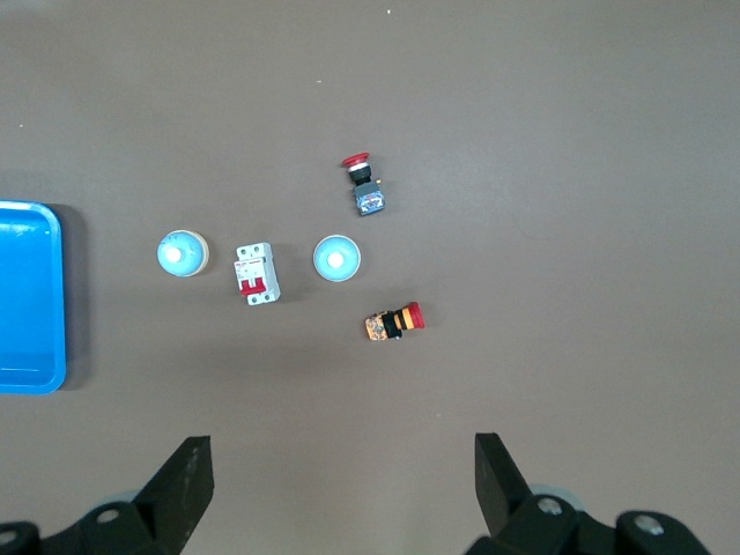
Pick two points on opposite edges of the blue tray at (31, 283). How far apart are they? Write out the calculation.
True span ≈ 26.0 cm
Edge pixels: (32, 202), (32, 393)
Span in pixels = 393 - 202 = 191 px
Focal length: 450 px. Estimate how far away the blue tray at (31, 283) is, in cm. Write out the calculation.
Depth = focal length · true span / span in pixels = 450 · 26.0 / 191 = 61.3 cm
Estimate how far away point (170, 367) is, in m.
0.641
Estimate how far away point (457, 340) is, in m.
0.639
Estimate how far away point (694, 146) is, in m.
0.607
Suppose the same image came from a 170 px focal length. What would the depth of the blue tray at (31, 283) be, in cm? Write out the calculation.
Depth = focal length · true span / span in pixels = 170 · 26.0 / 191 = 23.1 cm
